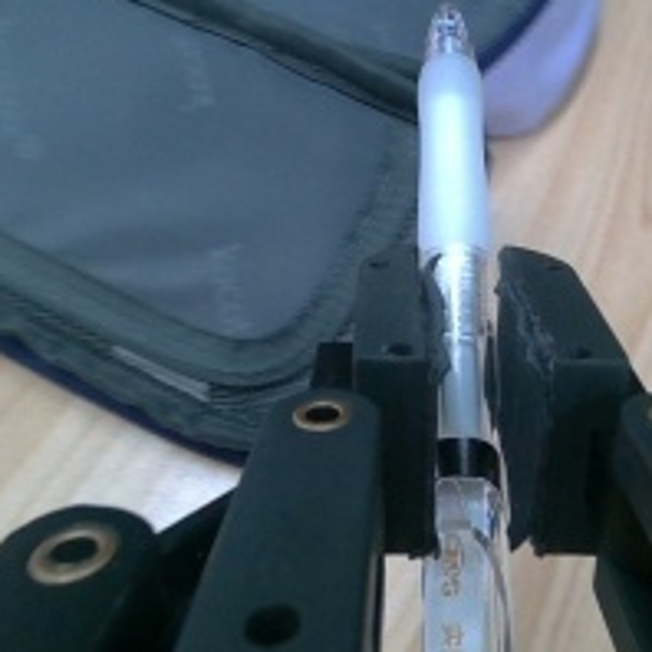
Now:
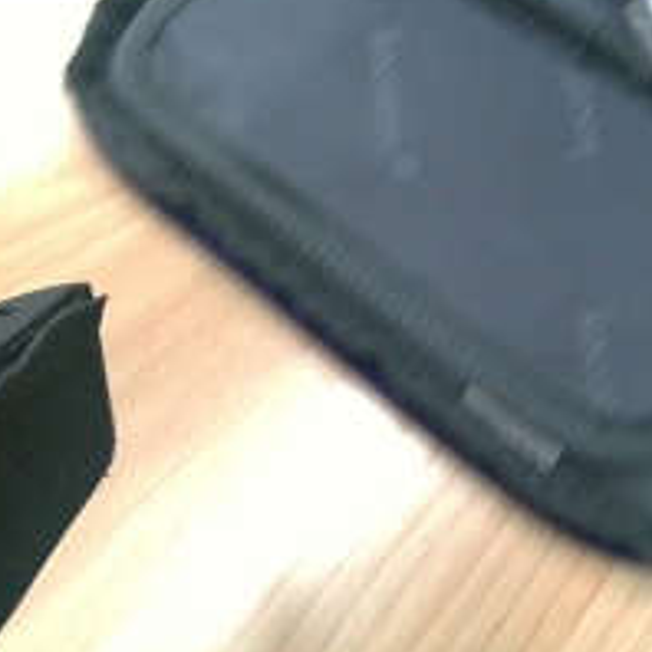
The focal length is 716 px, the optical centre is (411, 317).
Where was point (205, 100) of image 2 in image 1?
out of view
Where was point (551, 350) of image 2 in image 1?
[185, 293]
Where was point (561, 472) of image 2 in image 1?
[207, 402]
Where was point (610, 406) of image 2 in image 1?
[242, 332]
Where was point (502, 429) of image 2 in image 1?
[148, 376]
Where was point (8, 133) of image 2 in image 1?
out of view
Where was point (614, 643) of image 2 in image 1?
hidden
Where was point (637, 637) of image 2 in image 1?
hidden
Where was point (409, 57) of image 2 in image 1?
[22, 44]
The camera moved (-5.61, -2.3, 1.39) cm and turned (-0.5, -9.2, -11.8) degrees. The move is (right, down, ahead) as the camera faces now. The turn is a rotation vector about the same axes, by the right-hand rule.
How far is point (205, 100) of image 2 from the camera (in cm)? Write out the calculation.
Match in image 1: out of view, so can't triangulate
Estimated depth ≈ 19.0 cm
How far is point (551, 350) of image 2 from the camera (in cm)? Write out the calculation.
Match in image 1: (185, 293)
Lens distortion: small
With the camera's turn undone = (185, 293) rotated by (0.5, 9.2, 11.8) degrees = (315, 255)
Shift in x = 315 − 551 = -236 px
Pixels from centre = 315 − 411 = -96 px
Depth = (focal length × move right − pixels from centre × move ahead) ÷ shift = (716 × (-5.61) − (-96) × 1.39) ÷ (-236) = (-4016.76 − (-133.44)) ÷ (-236) = -3883.32 ÷ (-236) = 16.5 cm
